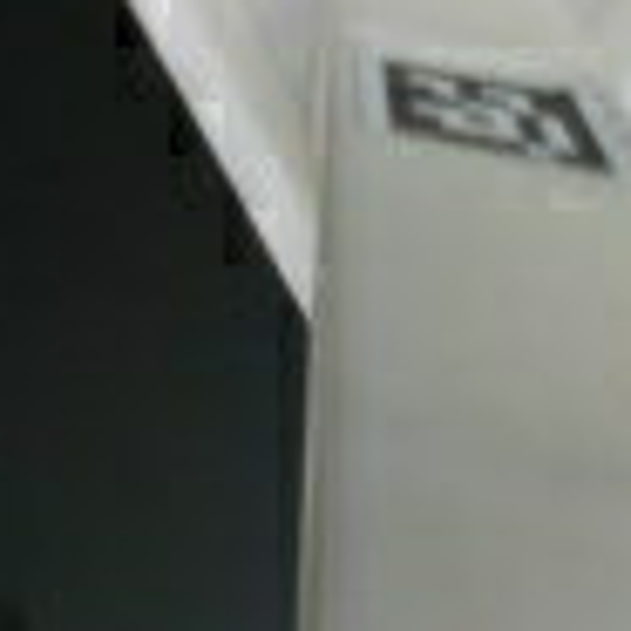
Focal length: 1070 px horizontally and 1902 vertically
From where this photo was taken, how far away is point <111, 261>? Roughly is fine. Spell it out.
Answer:
One hundred ninety-seven millimetres.
nearer the camera? point <37, 186> or point <620, 145>
Answer:
Point <620, 145>.
Between point <512, 193> and point <23, 166>, what's closest to the camera?
Answer:
Point <512, 193>.
camera to point <125, 111> distance pls
Roughly is fine. Spell it out.
Answer:
One hundred ninety-one millimetres.
Camera-to-point <159, 437> range? Roughly is fine. Spell it out.
Answer:
Two hundred three millimetres.
